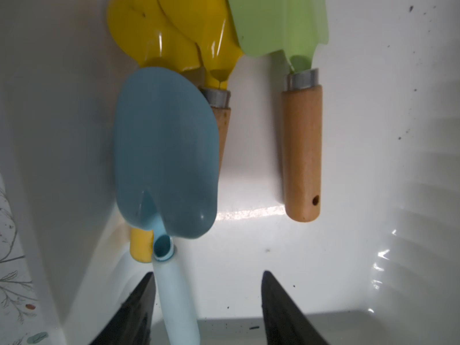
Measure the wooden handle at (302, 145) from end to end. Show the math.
Real span ≈ 7.6 cm
Opposite edges: (302, 89), (302, 221)
Apparent span = 221 - 89 = 132 px
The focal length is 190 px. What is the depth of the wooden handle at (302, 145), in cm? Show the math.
Distance from the camera = focal length · real span / apparent span = 190 · 7.6 / 132 = 10.9 cm
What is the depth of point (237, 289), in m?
0.165
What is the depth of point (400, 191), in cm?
14.7
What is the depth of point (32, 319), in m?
0.174
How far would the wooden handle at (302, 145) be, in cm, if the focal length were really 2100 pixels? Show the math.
Distance from the camera = focal length · real span / apparent span = 2100 · 7.6 / 132 = 120.9 cm
